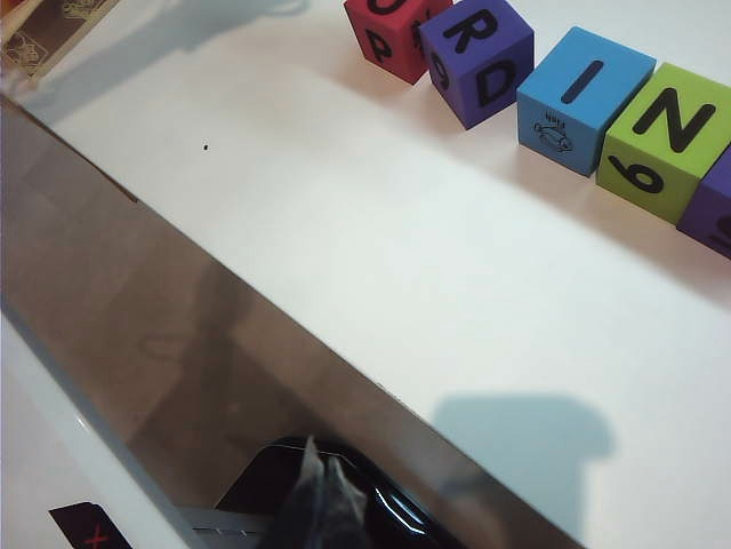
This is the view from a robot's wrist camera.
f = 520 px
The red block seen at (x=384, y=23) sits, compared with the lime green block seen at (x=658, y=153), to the left in the photo.
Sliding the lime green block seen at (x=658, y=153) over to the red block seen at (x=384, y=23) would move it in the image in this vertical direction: up.
